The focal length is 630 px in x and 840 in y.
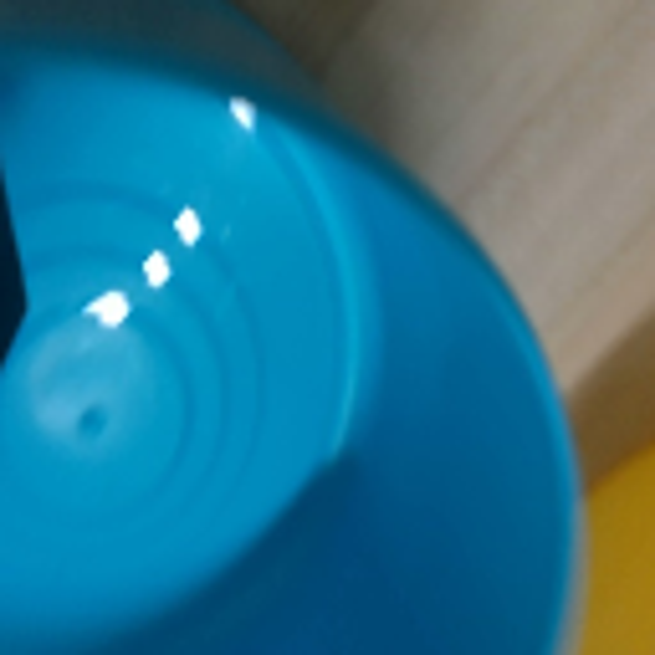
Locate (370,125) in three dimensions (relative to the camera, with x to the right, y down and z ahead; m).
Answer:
(0.007, -0.025, 0.106)

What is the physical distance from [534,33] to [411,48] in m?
0.022

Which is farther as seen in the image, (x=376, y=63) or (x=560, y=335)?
(x=560, y=335)

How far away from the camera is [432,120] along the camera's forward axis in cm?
10.9

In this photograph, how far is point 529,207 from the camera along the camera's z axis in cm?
12.2

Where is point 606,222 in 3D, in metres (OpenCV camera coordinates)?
(0.056, -0.016, 0.128)

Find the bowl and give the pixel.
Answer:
(258, 386)

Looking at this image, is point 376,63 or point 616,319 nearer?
point 376,63

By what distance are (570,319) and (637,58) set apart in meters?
0.042

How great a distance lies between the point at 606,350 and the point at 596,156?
3.7 cm

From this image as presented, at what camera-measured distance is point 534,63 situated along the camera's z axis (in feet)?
0.357

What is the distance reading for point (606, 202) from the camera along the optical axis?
4.95 inches

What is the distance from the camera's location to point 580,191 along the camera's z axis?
123 mm

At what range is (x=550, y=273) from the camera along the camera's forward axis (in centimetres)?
13.1

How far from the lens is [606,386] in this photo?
14.7 centimetres

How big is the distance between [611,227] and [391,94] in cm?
5.4

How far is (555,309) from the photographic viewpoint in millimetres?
135
